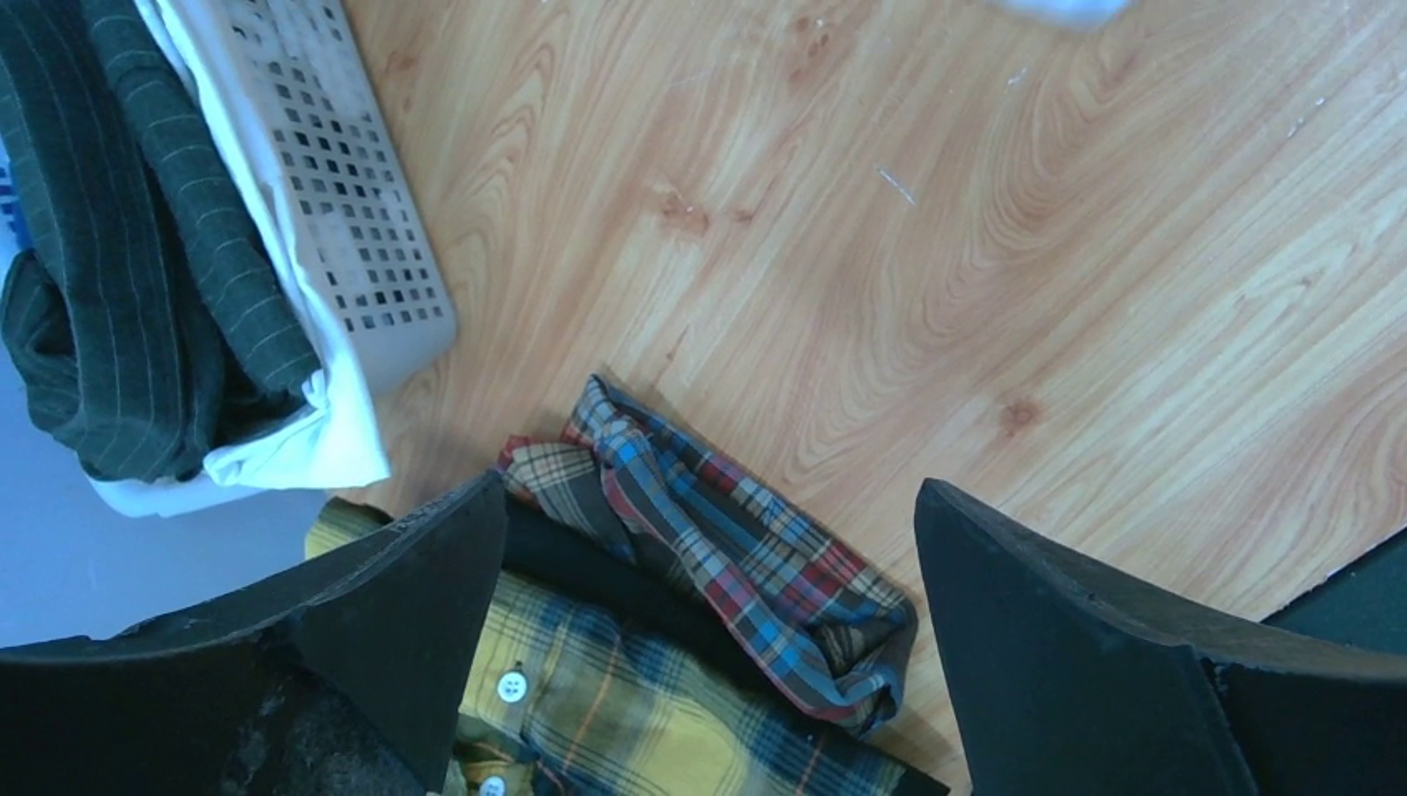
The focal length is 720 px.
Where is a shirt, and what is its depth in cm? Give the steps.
Position in the image: (628, 481)
Edge pixels: (564, 433), (901, 685)
Size in the image = √((901 - 564)² + (685 - 433)²) = 421 px
Actual size ≈ 20.2 cm
Distance = focal length · actual size / size in the image = 720 · 20.2 / 421 = 34.5 cm
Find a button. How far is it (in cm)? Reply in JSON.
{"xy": [510, 684], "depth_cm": 31.9}
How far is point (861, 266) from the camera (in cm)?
29.6
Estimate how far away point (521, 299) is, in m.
0.379
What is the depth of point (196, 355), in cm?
30.9
